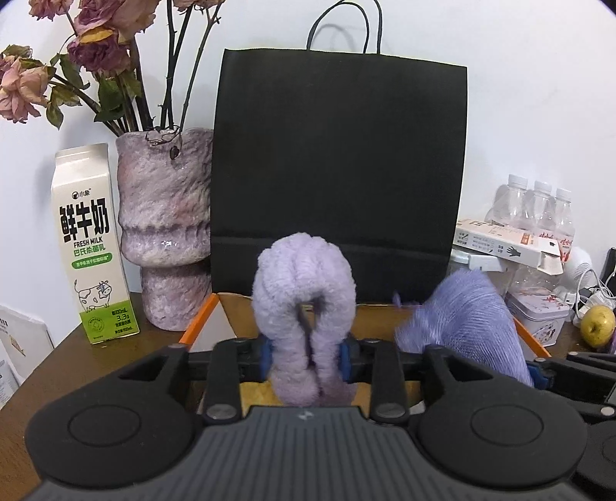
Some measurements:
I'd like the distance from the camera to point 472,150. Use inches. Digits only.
13.8

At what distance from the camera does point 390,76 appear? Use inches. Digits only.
9.0

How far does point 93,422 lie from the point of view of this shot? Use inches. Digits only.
1.7

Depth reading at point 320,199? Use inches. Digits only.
10.8

